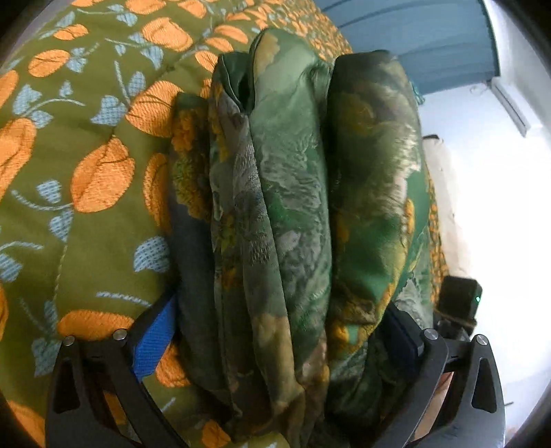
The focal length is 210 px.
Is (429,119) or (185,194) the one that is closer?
(185,194)

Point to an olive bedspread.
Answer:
[86, 155]

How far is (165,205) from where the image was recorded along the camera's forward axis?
89 millimetres

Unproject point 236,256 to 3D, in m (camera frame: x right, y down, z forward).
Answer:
(-0.012, 0.010, 0.070)

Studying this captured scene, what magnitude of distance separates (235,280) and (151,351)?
4.6 cm

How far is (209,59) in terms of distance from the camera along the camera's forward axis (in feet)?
0.375

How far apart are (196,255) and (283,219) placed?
1.72 inches

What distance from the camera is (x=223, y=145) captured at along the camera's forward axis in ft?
0.233

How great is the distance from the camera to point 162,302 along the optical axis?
77 mm

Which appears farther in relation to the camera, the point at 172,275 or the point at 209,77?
the point at 209,77

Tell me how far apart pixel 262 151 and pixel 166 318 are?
75 mm

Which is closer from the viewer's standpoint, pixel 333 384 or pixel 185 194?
pixel 333 384

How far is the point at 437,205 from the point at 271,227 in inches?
72.56

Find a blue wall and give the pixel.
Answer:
(413,38)

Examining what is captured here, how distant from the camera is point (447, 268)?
44.20 inches

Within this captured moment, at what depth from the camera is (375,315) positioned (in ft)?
0.198

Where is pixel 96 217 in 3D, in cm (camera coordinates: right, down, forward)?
(-7.1, -0.4, 6.3)

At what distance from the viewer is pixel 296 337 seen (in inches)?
2.34

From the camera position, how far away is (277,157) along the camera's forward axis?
6.4cm
